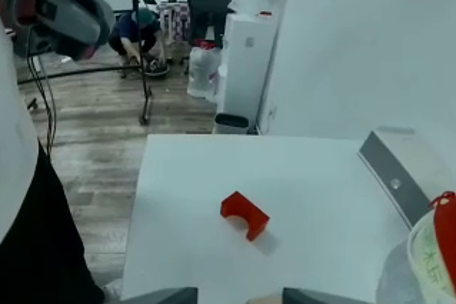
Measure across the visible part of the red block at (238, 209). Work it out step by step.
Actual size ≈ 6.6 cm
Edge pixels: (226, 198), (262, 232)
Apparent size = √((262 - 226)² + (232 - 198)²) = 50 px
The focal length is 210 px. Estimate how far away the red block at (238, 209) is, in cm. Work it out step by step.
Depth = focal length × actual size / apparent size = 210 × 6.6 / 50 = 27.7 cm
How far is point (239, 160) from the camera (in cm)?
38.2
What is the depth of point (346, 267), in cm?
26.9
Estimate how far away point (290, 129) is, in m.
1.107
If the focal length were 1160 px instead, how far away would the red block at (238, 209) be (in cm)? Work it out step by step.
Depth = focal length × actual size / apparent size = 1160 × 6.6 / 50 = 153.1 cm
